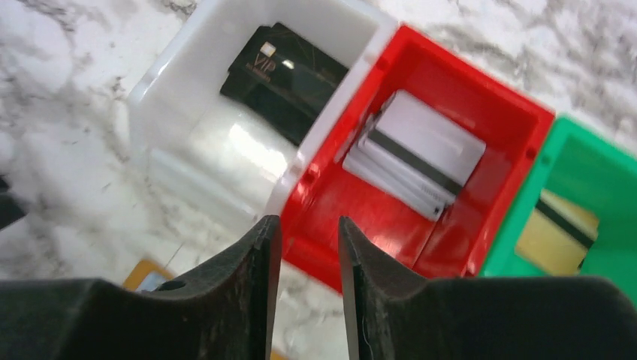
How far is the white bin at (211, 151) in front of your fingers, counting only the gripper's forward direction? In mm, please.

119

camera to the green bin at (584, 170) distance pls
In mm, please.

229

Left or right: which way must the jaws travel to line up with the white bin at (211, 151)?

left

Sideways move to line up with the green bin at (584, 170), please. In mm, please.

right by 193

